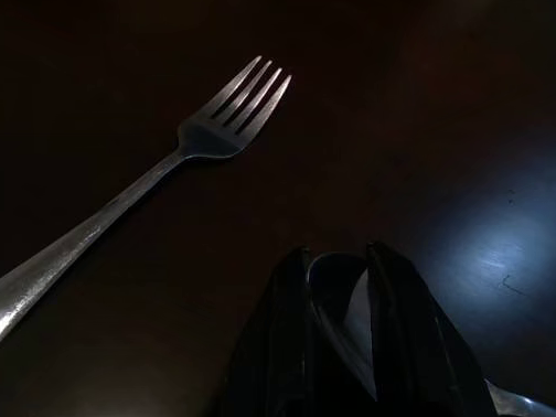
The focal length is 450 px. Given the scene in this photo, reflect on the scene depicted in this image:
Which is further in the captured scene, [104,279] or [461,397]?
[104,279]

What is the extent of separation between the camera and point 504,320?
0.146 metres

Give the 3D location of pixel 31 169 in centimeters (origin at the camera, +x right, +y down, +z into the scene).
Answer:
(-7.1, -1.1, 12.9)

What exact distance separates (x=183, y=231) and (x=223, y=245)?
0.040ft

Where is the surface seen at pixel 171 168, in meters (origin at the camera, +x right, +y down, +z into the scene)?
(-0.033, -0.013, 0.141)

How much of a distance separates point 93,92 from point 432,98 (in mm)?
156

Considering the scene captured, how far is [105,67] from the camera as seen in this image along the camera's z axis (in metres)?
0.165

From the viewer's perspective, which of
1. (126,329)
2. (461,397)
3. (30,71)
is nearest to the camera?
(461,397)

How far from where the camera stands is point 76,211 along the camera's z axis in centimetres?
12.5

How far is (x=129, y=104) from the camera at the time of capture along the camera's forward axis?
15.7 centimetres

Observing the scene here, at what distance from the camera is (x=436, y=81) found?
23.2 centimetres

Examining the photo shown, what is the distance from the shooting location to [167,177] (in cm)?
14.1

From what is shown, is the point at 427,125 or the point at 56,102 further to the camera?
the point at 427,125

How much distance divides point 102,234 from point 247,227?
4.2 cm

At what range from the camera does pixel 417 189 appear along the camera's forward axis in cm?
17.5

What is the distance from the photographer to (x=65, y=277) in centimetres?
11.4

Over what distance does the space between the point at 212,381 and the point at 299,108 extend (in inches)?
4.42

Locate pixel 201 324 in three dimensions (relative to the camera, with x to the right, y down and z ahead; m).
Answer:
(-0.020, 0.030, 0.117)

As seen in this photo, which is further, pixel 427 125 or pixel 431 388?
pixel 427 125

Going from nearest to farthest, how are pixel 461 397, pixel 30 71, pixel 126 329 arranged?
pixel 461 397
pixel 126 329
pixel 30 71

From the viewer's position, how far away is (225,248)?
5.20 inches

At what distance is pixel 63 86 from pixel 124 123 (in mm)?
26
